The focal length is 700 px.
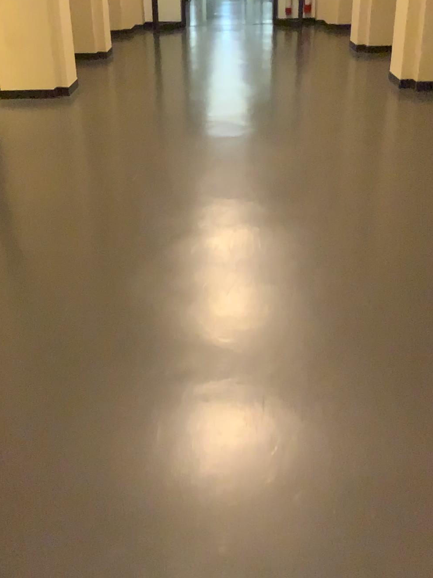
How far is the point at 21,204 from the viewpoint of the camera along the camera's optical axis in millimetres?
4243

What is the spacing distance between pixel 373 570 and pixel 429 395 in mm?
807

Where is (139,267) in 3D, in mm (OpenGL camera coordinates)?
(-374, 106, -3387)

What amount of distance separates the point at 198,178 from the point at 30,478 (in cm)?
293

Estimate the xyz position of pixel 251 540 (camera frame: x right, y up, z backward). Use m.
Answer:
(0.09, -0.65, -1.82)

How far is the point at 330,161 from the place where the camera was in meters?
4.91

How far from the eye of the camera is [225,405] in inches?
92.9

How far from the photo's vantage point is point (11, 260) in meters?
3.49

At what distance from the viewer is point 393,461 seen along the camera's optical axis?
2091 mm

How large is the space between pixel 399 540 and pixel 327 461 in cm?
34

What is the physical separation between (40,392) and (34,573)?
32.2 inches

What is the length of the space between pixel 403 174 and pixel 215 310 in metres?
2.20

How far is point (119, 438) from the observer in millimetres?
2210

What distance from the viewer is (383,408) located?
2328 millimetres

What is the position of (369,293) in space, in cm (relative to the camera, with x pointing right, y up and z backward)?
(68, -2, -309)

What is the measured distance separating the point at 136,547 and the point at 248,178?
3.18 meters

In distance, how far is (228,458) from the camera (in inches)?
83.3

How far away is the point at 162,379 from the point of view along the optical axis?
2.51 meters
